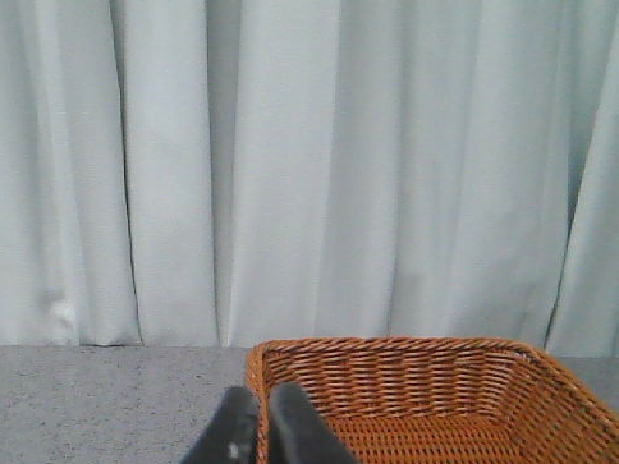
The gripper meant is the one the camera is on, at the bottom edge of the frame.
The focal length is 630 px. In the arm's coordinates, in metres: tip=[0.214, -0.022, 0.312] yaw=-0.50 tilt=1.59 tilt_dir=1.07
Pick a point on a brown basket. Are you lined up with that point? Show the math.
Brown basket: at (464, 433)
Spot straight below the gripper: below the picture
Offset right in the picture ≈ 0.178 m
Offset up in the picture ≈ 0.327 m
Picture right, in the arm's axes = (cos(yaw), sin(yaw)) = (cos(-0.50), sin(-0.50)) = (0.878, -0.479)
Picture up, in the arm's axes = (-sin(yaw), cos(yaw)) = (0.479, 0.878)
Move = offset right × picture right + offset up × picture up = 0.178 × (0.878, -0.479) + 0.327 × (0.479, 0.878) = (0.313, 0.202) m
New position = tip + move = (0.214, -0.022) + (0.313, 0.202) = (0.527, 0.180) m
Length of the move = √(0.313² + 0.202²) = 0.373 m
Lined up (within 0.02 m)? 0.373 ≥ 0.02, so no
